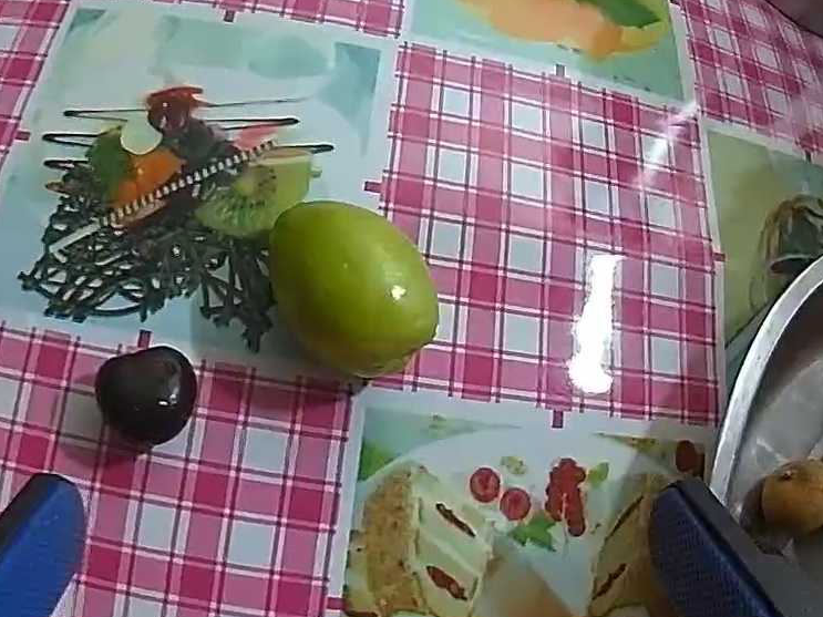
### If y grows downward from the top of the photo, does the green fruit seen at (352, 289) have a bigger y than the dark cherry seen at (147, 394)?
no

### If the image is given a quarter turn counterclockwise, would the dark cherry seen at (147, 394) end up above or below the green fruit seen at (352, 289)?
below

### Of the green fruit seen at (352, 289) or the dark cherry seen at (147, 394), which one would someone be wrong to call the one on the right in this photo?
the dark cherry

